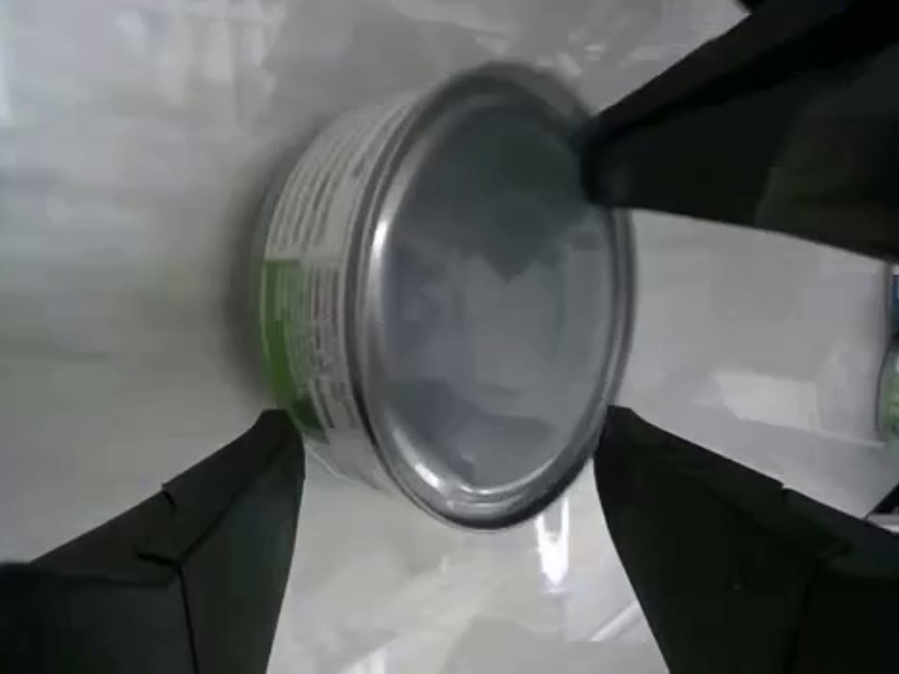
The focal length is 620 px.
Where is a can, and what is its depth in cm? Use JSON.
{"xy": [446, 290], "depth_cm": 11.2}
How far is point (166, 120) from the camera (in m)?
0.106
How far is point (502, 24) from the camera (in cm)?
15.1
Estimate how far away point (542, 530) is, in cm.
19.0
